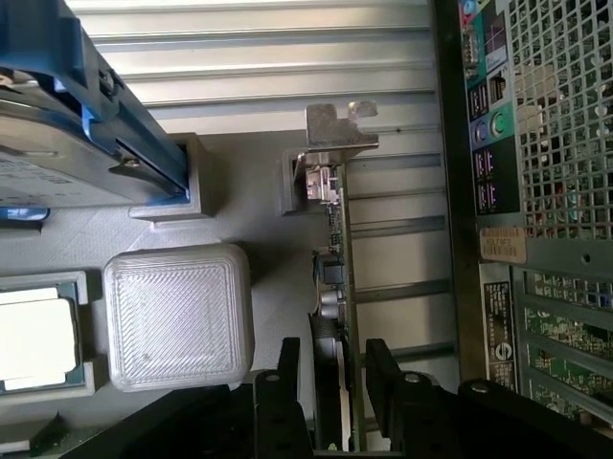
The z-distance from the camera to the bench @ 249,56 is 22.3 centimeters.
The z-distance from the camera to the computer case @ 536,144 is 16.4 centimeters.
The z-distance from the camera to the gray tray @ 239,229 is 21.6 centimeters.
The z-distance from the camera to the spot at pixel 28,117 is 7.7 centimeters.
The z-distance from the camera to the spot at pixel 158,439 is 8.2 centimeters.
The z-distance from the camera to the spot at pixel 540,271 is 17.1 centimeters.
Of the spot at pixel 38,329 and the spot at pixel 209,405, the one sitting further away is the spot at pixel 38,329.
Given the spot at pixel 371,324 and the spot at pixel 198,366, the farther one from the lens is the spot at pixel 371,324.
